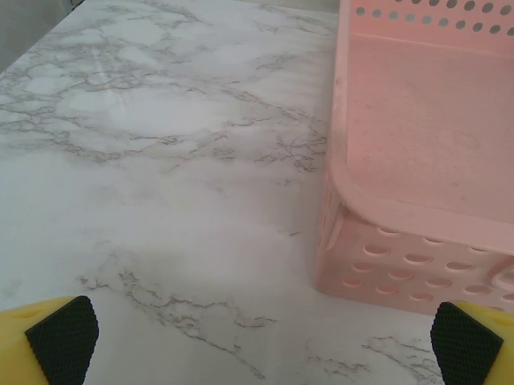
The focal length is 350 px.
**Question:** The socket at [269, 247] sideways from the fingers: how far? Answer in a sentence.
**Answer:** I don't see any socket in this image.

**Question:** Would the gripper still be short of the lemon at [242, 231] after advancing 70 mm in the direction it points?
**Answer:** I can't answer that: there isn't a lemon in the photo.

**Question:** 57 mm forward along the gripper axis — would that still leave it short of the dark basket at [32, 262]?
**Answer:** I'd need a view that shows the dark basket, and this one doesn't.

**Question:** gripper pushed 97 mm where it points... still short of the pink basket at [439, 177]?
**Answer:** Yes.

